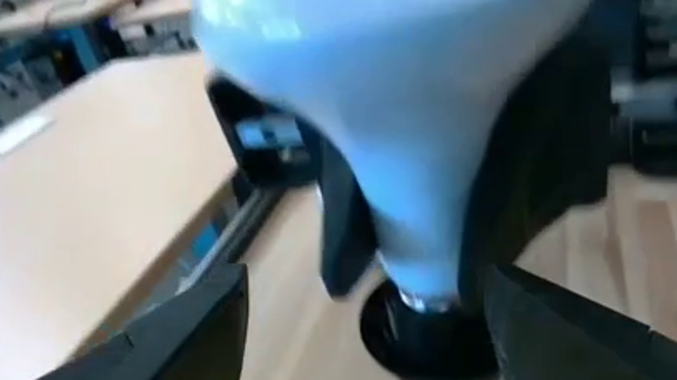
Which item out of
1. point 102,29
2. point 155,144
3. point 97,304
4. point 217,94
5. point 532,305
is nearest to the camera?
point 532,305

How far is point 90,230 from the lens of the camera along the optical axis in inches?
28.35

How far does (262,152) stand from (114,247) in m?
0.525

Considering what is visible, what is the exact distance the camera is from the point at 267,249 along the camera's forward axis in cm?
58.0

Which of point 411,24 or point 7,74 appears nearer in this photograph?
point 411,24

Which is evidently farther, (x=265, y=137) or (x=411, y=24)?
(x=265, y=137)

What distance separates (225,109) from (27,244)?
0.646 metres

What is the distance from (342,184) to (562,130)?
0.065m

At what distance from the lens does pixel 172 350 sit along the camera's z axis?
66mm

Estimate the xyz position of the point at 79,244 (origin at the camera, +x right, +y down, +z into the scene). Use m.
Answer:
(-0.341, 0.071, 0.697)

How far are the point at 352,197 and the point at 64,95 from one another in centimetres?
137.0

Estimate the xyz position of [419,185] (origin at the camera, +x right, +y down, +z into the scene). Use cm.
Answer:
(1.9, -0.1, 13.1)

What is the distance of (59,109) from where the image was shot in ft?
4.009

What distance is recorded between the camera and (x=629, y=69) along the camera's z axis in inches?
6.62

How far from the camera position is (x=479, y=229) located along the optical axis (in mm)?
137

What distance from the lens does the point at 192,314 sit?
7.8cm

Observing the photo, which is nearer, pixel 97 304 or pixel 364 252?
pixel 364 252

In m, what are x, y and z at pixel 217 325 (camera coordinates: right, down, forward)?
(-0.018, 0.021, 0.081)

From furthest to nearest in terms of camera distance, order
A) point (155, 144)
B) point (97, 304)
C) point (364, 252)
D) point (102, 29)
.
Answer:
point (102, 29) → point (155, 144) → point (97, 304) → point (364, 252)

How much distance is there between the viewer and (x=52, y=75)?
316.9 cm

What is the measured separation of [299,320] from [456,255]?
0.359 metres

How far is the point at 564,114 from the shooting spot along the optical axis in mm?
153

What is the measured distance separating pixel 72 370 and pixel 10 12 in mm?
3084
